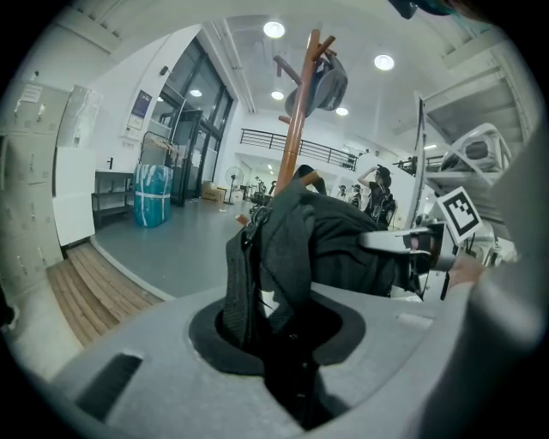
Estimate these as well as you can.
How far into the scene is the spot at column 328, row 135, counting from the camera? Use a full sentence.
As far as I can tell, the spot at column 328, row 135 is 5.16 m from the camera.
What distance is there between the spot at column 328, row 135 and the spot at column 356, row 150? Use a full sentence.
The 3D distance between the spot at column 328, row 135 and the spot at column 356, row 150 comes to 1.50 m.
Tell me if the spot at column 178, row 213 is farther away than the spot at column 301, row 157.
Nope.
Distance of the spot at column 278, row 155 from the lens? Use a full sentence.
The scene depth at the spot at column 278, row 155 is 5.62 m.
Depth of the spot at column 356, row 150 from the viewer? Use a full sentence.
The z-distance from the camera to the spot at column 356, row 150 is 5.15 m.
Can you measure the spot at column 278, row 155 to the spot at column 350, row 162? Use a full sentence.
The spot at column 350, row 162 lies at a distance from the spot at column 278, row 155 of about 3.39 m.
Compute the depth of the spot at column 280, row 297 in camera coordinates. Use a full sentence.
Looking through the camera, the spot at column 280, row 297 is about 0.08 m away.
